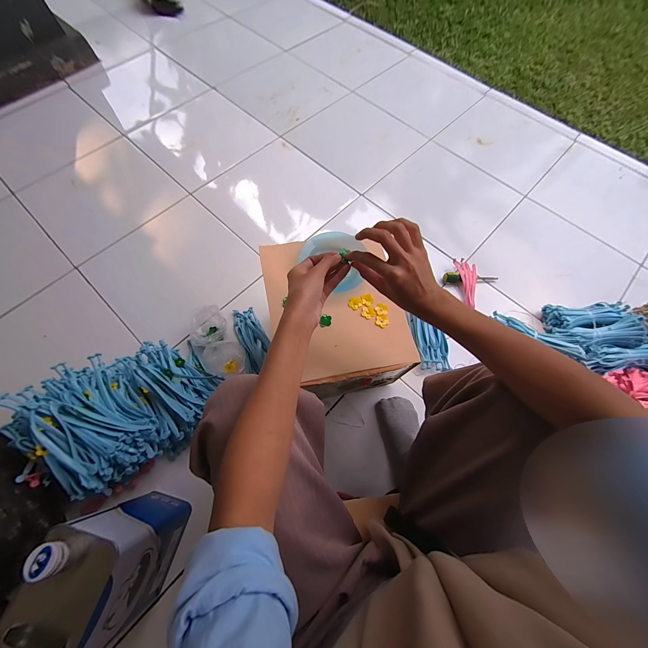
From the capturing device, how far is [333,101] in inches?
42.75

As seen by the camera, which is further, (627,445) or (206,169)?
(206,169)

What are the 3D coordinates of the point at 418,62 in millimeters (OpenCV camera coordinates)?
(387, -1064, 1144)

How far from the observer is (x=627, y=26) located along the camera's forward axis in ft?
5.353

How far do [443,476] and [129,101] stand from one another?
5.986ft

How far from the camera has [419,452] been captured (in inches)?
15.57

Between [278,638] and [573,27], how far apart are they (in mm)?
2868

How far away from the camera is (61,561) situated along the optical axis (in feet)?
1.148

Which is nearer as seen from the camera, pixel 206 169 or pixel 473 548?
pixel 473 548

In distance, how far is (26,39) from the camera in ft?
3.122

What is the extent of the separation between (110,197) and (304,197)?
603mm

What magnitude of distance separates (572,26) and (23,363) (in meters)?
3.041

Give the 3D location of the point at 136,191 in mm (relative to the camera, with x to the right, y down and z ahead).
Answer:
(-593, -419, 887)

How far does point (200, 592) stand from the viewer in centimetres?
18.6

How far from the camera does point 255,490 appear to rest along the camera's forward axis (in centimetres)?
25.1

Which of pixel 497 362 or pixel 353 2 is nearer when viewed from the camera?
pixel 497 362

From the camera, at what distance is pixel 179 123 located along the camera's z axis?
39.75 inches

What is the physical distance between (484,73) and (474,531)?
82.75 inches

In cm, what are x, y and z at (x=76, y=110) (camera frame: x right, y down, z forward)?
(-90.1, -77.7, 102.3)

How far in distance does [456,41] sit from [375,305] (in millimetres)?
2010

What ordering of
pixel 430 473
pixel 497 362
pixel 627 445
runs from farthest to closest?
pixel 627 445
pixel 430 473
pixel 497 362

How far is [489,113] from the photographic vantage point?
1032mm

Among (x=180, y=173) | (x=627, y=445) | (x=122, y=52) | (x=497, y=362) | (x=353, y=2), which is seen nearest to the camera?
(x=497, y=362)
